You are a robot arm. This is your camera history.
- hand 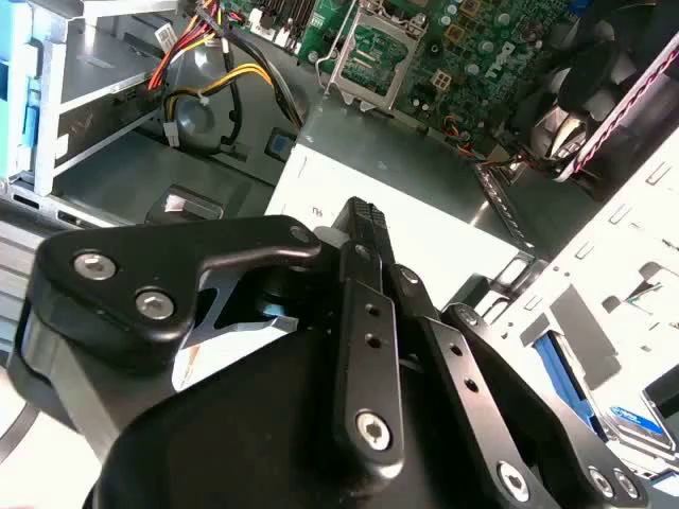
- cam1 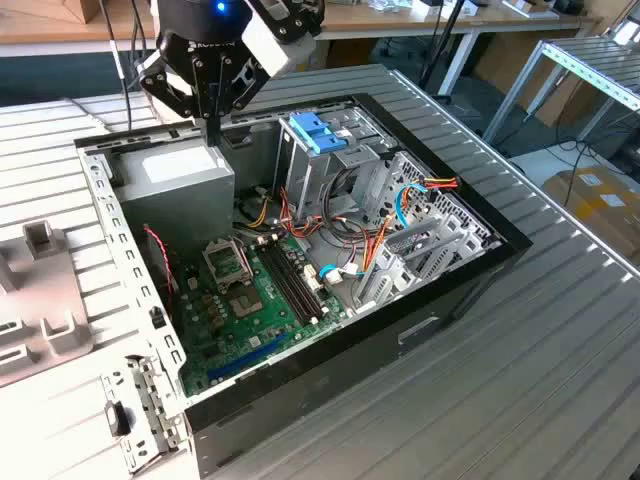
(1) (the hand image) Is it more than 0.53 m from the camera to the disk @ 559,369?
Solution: no
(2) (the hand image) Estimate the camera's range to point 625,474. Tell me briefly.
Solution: That's 0.083 m.
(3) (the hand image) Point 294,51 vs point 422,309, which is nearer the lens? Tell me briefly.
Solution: Point 422,309 is closer to the camera.
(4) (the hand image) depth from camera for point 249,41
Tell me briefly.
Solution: Maybe 0.293 m.
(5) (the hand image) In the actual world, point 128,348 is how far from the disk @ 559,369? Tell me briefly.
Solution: About 0.391 m.
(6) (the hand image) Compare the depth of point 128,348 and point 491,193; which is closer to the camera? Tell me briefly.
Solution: Closer: point 128,348
